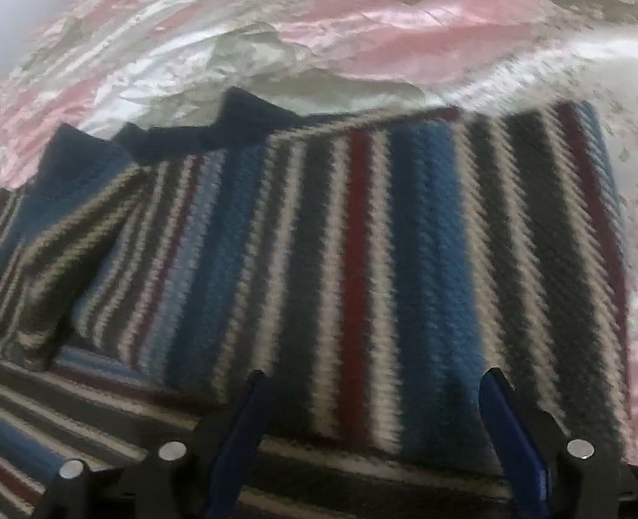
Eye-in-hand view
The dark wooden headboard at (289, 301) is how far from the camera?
Not in view.

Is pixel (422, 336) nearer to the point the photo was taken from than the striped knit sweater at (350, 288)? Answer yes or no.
Yes.

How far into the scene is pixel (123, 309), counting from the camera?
About 7.9 inches.

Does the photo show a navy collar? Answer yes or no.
Yes.

